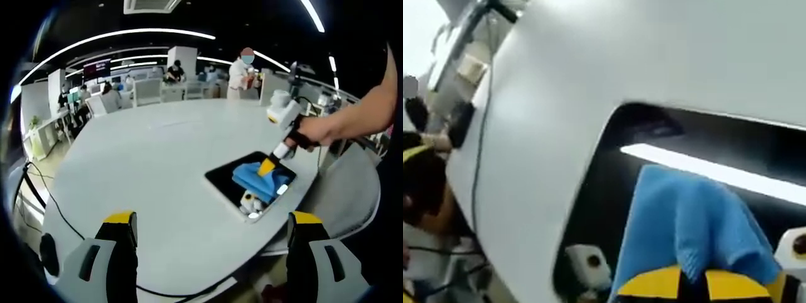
> Is the camera closer to the point at (507, 200) than to the cleaning cloth near (686, 225)?
Options: No | Yes
No
> please estimate depth for the point at (774, 91)
Options: 2.5 inches | 10.3 inches | 5.1 inches
5.1 inches
> How far off is the point at (653, 23) from whoever took this picture?
Options: 13.9 inches | 8.9 inches
8.9 inches
> depth of the point at (662, 239)
Options: 8.5 inches | 4.7 inches | 2.6 inches
4.7 inches
> How far back from the lens is the point at (496, 112)?
Options: 6.4 inches | 4.1 inches | 16.0 inches | 10.1 inches
16.0 inches
> Please tell me the depth of the point at (529, 262) as seen from the camera.
Options: 5.4 inches | 9.0 inches | 3.3 inches
9.0 inches
> How far is the point at (545, 293) from me, looking through this camera?
Options: 8.0 inches | 13.8 inches
8.0 inches
